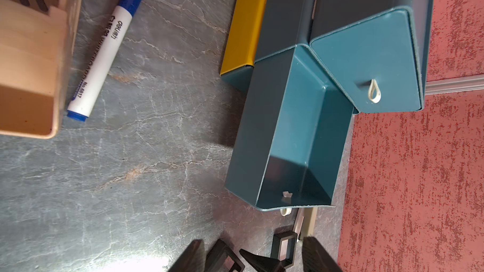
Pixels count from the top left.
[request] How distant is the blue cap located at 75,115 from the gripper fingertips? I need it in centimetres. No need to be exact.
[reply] roughly 19 cm
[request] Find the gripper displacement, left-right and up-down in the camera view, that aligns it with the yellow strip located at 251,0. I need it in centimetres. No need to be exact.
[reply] 0 cm left, then 14 cm up
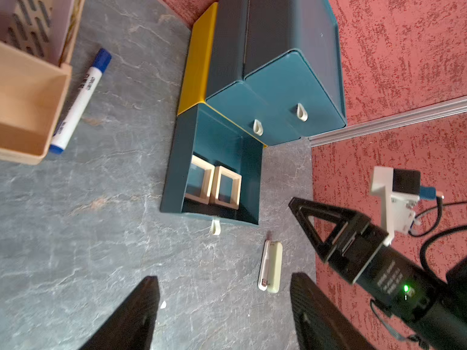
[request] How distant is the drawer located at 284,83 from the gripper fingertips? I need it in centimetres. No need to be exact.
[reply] roughly 23 cm
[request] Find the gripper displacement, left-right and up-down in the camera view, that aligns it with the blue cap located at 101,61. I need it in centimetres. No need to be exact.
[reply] 16 cm left, then 9 cm up
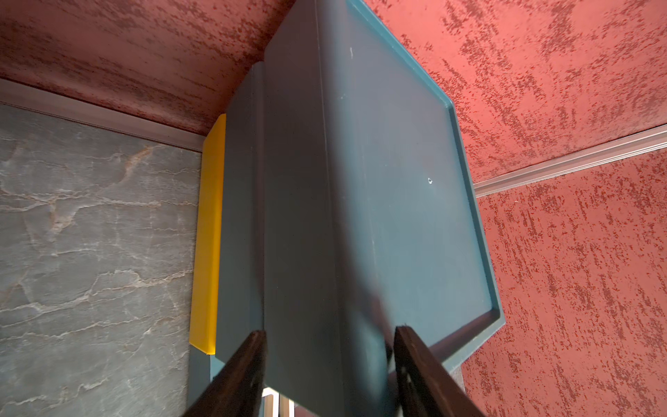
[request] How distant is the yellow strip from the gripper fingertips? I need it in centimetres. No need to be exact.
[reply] roughly 16 cm
